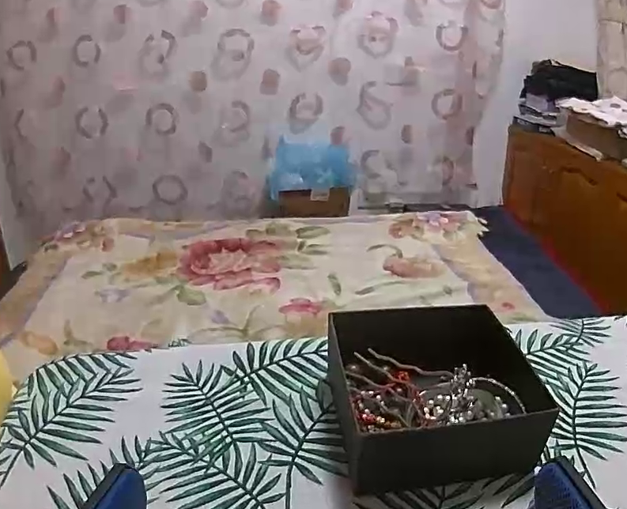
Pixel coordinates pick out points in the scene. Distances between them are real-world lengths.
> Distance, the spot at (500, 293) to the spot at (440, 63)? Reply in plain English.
My estimate is 4.5 feet.
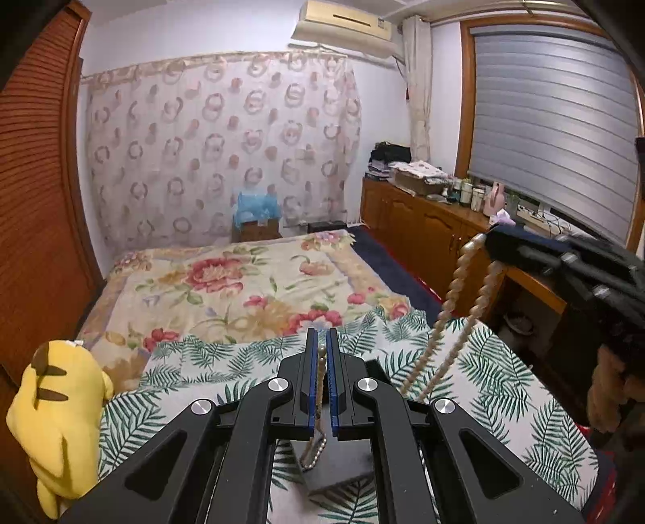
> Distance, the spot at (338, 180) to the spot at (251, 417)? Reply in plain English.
My estimate is 7.2 feet.
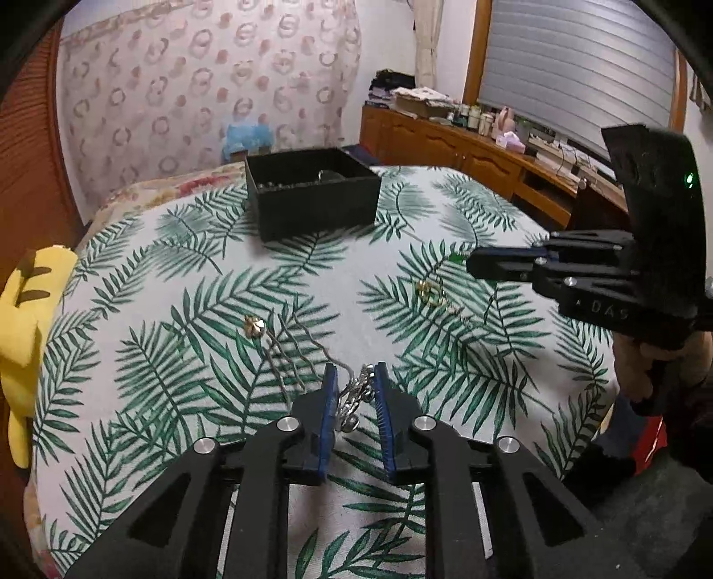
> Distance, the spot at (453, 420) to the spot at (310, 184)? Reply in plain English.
My estimate is 0.7 feet.
